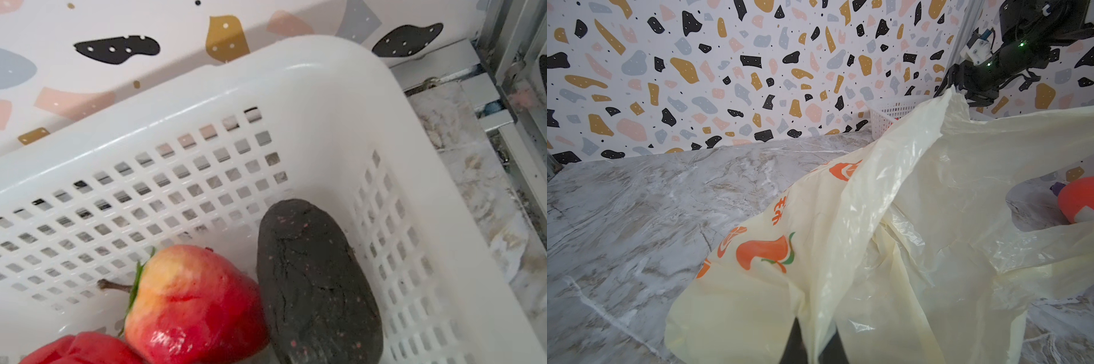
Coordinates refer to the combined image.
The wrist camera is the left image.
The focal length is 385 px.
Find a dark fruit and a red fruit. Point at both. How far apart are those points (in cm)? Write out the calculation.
Dark fruit: at (316, 301), depth ≈ 16.6 cm
Red fruit: at (195, 309), depth ≈ 18.4 cm
Difference in the image plane ≈ 5.7 cm
Depth difference = 18.4 - 16.6 = 1.8 cm
Distance = √(difference in the image plane² + depth difference²) = √(5.7² + 1.8²) = 6.0 cm
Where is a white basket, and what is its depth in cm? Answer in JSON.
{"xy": [279, 71], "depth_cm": 15.2}
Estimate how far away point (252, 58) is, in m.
0.15
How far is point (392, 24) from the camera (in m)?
0.25
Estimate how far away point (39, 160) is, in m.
0.16
